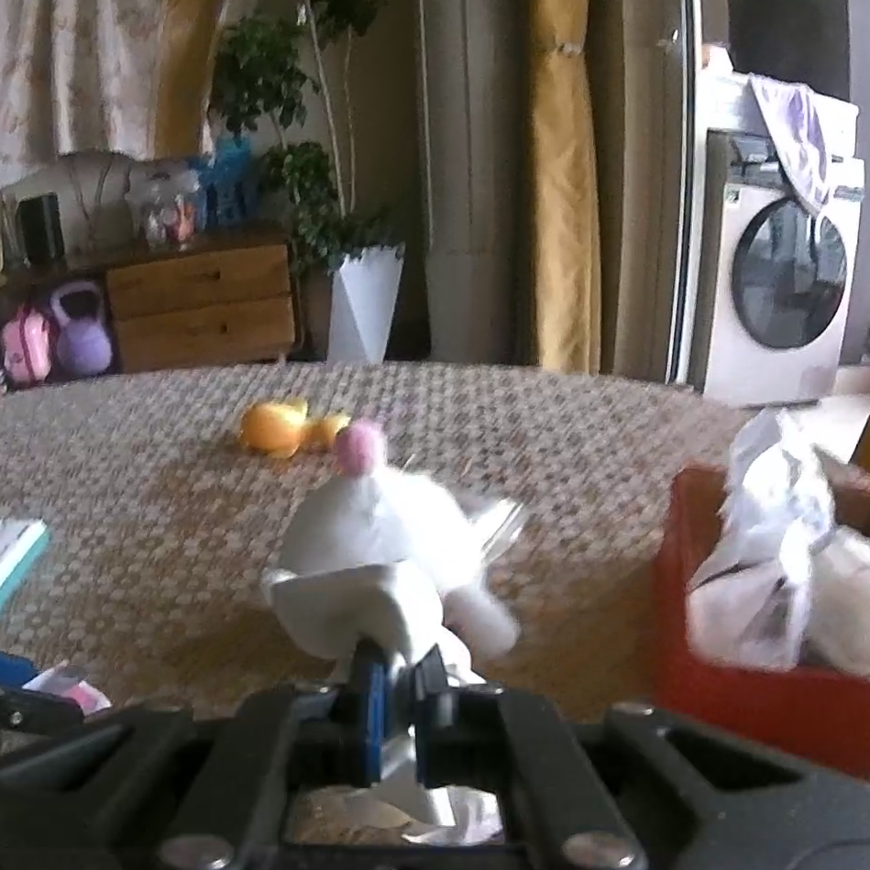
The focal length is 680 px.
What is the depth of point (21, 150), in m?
1.557
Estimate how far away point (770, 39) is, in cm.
169.1
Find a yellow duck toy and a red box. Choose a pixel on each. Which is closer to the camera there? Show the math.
Yellow duck toy: at (275, 428), depth ≈ 55.5 cm
Red box: at (830, 718), depth ≈ 23.8 cm
Compare the depths: 23.8 < 55.5
Closer to the camera: red box
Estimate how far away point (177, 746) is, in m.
0.084
